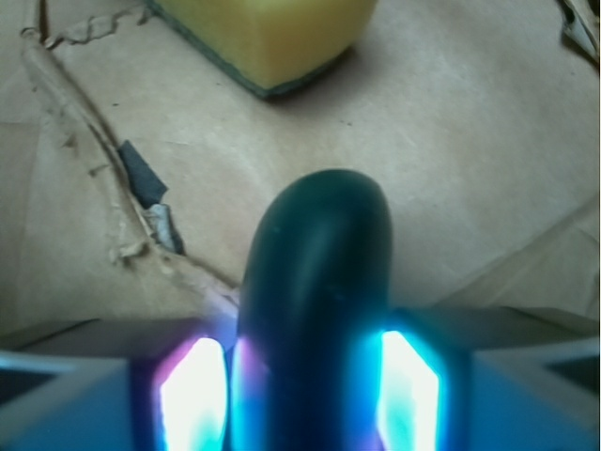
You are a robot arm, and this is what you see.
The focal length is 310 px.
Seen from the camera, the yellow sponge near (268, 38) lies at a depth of 4.5 cm.
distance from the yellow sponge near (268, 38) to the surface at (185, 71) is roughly 3.0 cm
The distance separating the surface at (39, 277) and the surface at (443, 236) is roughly 9.0 cm.
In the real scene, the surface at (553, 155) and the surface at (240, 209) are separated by 6.9 cm, point to point.
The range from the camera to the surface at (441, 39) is 6.4 cm.
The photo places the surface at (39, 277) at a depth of 6.7 cm.
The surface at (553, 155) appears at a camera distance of 6.2 cm.
